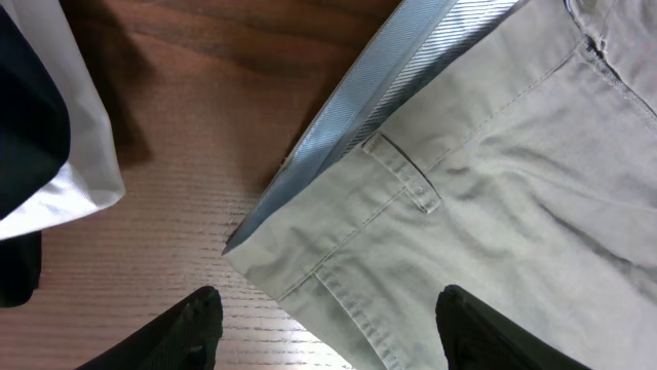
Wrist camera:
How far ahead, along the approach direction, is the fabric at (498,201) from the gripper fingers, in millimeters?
89 mm
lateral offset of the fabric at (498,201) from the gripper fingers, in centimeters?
9.2 cm to the right
